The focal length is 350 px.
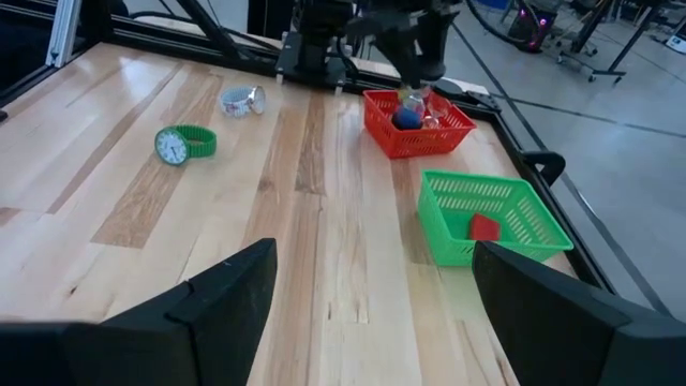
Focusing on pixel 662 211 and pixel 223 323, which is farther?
pixel 662 211

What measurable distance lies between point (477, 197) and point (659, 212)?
2.69 m

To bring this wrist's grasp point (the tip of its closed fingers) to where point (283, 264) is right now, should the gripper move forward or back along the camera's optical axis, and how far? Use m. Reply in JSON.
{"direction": "forward", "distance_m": 0.240}

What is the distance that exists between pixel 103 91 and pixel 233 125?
0.618 ft

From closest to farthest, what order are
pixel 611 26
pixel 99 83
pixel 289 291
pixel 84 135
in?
pixel 289 291
pixel 84 135
pixel 99 83
pixel 611 26

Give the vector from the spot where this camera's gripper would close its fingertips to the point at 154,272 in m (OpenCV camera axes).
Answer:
(-0.181, 0.052, 0.203)

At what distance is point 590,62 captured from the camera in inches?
168.22

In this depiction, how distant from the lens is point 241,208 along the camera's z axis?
15.35 inches

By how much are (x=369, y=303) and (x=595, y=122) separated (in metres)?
3.77

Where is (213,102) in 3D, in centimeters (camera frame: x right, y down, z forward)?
(-19.9, -14.1, 53.1)

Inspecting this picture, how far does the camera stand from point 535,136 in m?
2.73

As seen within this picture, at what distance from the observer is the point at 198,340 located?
62 millimetres

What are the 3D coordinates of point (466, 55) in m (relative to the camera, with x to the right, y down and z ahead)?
(1.335, -1.512, 3.769)

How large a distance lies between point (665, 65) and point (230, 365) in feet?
23.35

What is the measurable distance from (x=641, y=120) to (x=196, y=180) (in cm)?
449.0

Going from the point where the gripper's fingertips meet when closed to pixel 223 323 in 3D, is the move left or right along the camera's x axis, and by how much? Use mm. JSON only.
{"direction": "left", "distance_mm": 35}

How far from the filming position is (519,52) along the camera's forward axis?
14.185ft

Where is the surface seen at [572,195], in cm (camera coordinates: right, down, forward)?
(148.5, 0.8, 224.3)

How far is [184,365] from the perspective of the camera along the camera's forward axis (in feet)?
0.19

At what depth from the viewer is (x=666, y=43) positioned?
5.12 meters

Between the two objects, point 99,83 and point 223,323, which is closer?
point 223,323

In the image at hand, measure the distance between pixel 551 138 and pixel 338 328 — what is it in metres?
3.04

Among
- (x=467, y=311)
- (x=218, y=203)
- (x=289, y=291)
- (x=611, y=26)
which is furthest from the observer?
(x=611, y=26)

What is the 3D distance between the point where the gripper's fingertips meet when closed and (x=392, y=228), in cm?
31.6

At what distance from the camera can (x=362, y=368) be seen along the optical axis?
0.959 feet

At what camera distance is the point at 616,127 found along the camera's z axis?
323.3 centimetres

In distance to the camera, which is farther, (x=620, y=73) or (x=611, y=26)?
(x=611, y=26)
